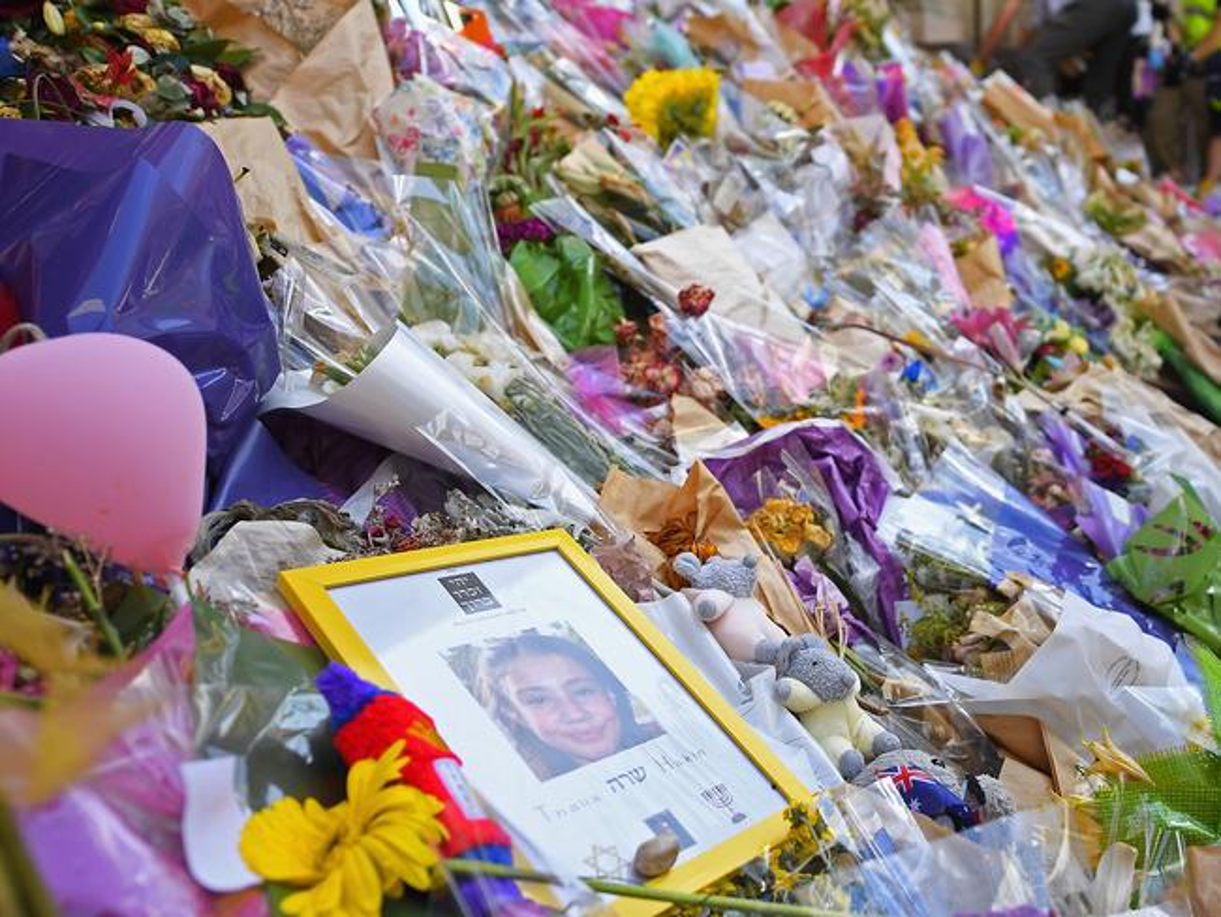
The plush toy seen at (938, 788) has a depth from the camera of 89 cm.
